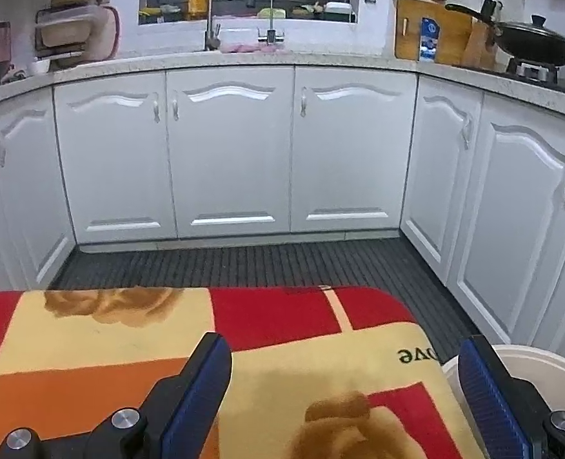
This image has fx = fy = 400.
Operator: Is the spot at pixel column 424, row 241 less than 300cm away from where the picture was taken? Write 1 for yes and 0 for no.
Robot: 1
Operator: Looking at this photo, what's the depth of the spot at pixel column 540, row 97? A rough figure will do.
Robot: ~69cm.
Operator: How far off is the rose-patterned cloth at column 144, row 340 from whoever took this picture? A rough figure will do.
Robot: ~38cm.
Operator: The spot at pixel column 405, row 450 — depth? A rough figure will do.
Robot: ~26cm.
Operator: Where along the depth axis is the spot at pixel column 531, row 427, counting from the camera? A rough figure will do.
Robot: ~7cm.
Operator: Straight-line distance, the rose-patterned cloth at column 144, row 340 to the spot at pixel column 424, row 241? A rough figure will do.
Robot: ~122cm.
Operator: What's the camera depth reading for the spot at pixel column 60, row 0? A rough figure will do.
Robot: ~140cm.
